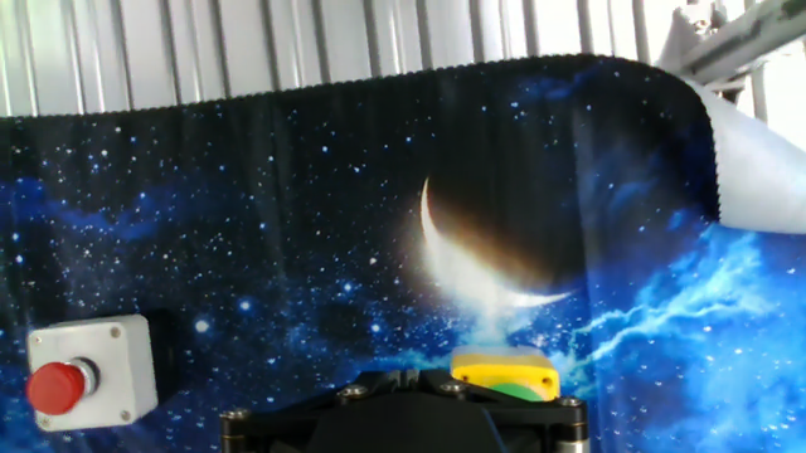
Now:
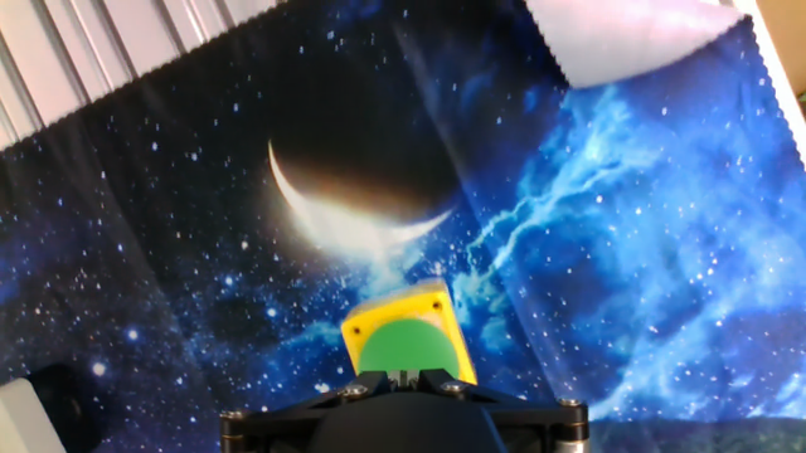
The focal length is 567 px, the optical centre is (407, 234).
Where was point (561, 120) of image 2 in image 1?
[697, 246]
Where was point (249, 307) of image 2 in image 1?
[358, 317]
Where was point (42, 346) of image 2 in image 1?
[157, 288]
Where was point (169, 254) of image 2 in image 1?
[303, 246]
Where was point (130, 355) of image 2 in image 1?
[235, 323]
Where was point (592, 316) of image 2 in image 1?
[664, 430]
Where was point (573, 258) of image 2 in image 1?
[666, 373]
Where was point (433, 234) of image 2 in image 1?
[547, 309]
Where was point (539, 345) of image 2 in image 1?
[608, 441]
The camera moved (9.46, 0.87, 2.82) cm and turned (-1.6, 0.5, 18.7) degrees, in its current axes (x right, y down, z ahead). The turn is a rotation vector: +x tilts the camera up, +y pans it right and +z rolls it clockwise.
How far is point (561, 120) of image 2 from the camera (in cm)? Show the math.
In image 1: (697, 246)
Lens distortion: small
Corrected for the turn = (697, 246) rotated by (1.6, -0.5, -18.7) degrees = (677, 138)
Disparity in x = 677 − 561 = 116 px
Pixels from centre = 677 − 407 = 270 px
Depth = (focal length × move right − pixels from centre × move ahead) ÷ disparity = (567 × 9.46 − 270 × 2.82) ÷ 116 = (5363.82 − 761.4) ÷ 116 = 4602.42 ÷ 116 = 39.7 cm
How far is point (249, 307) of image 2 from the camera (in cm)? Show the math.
In image 1: (358, 317)
Lens distortion: small
Corrected for the turn = (358, 317) rotated by (1.6, -0.5, -18.7) degrees = (380, 313)
Disparity in x = 380 − 249 = 131 px
Pixels from centre = 380 − 407 = -27 px
Depth = (focal length × move right − pixels from centre × move ahead) ÷ disparity = (567 × 9.46 − (-27) × 2.82) ÷ 131 = (5363.82 − (-76.14)) ÷ 131 = 5439.96 ÷ 131 = 41.5 cm
